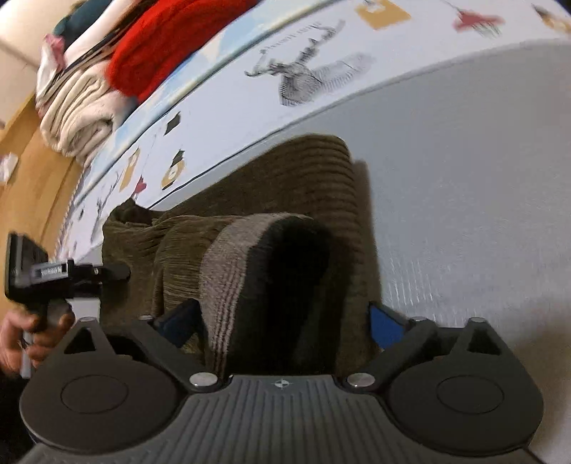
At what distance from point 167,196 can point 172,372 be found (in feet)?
1.153

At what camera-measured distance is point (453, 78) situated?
16.6 centimetres

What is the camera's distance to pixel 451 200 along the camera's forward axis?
14.2 cm

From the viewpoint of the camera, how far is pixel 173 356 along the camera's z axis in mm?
65

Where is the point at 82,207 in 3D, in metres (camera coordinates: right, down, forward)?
(-0.776, -0.125, 0.808)

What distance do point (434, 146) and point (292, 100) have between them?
179 mm

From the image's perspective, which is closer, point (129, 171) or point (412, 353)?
point (412, 353)

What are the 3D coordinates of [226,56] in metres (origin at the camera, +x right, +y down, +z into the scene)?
(-0.127, -0.405, 0.474)

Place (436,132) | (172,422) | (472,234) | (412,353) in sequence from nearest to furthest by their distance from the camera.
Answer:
(172,422)
(412,353)
(472,234)
(436,132)

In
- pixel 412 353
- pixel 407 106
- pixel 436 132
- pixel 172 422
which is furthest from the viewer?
pixel 407 106

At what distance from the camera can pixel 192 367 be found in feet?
0.202

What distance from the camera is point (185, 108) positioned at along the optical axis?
48.6 centimetres

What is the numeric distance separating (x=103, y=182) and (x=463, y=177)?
0.920m

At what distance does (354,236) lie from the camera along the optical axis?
5.59 inches

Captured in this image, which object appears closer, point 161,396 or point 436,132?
point 161,396

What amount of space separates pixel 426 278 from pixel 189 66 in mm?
805

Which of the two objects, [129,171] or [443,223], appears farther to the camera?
[129,171]

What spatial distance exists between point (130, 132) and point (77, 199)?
46.2 cm

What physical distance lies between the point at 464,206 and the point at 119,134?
1.069m

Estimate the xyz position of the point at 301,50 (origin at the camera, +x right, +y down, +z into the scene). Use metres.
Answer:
(0.026, -0.278, 0.318)

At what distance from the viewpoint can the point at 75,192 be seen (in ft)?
3.472

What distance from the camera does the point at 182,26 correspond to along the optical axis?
22.15 inches

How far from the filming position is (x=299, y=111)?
26.1 cm
